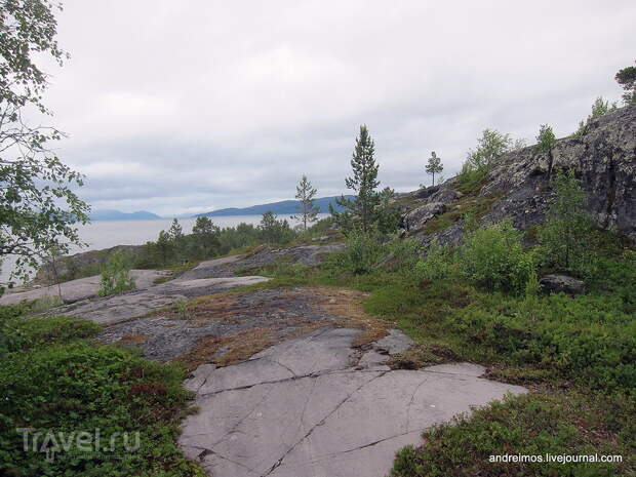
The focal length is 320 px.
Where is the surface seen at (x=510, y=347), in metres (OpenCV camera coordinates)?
(5.47, 3.09, 9.19)

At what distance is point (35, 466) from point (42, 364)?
3.39 m

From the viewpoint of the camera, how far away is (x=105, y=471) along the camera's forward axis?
541 centimetres

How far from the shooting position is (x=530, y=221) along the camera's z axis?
2245 centimetres

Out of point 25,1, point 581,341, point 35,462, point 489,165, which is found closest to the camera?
point 35,462

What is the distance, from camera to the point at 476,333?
10.0 m

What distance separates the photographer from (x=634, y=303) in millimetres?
11562

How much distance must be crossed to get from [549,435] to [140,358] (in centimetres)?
973

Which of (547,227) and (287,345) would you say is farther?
(547,227)

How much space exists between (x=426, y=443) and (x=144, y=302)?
17.8 m

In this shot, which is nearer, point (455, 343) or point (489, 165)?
point (455, 343)

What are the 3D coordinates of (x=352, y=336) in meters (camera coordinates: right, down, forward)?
(1.11, 3.17, 10.41)

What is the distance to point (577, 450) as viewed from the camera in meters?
5.12

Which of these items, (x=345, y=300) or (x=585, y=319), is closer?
(x=585, y=319)

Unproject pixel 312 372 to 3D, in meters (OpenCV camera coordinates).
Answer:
(-0.14, 3.45, 8.28)

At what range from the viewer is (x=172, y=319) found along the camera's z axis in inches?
543

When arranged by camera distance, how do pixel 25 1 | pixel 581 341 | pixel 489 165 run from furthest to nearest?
pixel 489 165
pixel 581 341
pixel 25 1

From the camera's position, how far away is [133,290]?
2402 cm

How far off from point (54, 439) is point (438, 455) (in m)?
6.65

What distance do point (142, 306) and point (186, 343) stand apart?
27.3 ft

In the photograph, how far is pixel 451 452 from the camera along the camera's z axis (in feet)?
17.4

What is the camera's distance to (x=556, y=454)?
16.5 feet

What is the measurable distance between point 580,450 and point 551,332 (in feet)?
15.6
